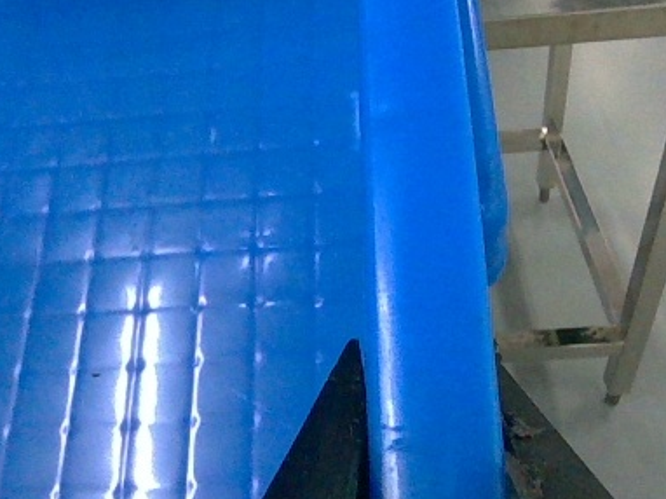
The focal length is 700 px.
> Tell me: the surface at (276, 393) or the surface at (33, 41), which is nearer the camera?
a. the surface at (276, 393)
b. the surface at (33, 41)
a. the surface at (276, 393)
> Tell me: the surface at (651, 297) or the surface at (443, 253), which is nearer the camera?
a. the surface at (651, 297)
b. the surface at (443, 253)
b. the surface at (443, 253)
> Tell me: the surface at (616, 372) or the surface at (20, 220), which is nearer the camera?
a. the surface at (20, 220)
b. the surface at (616, 372)
a. the surface at (20, 220)
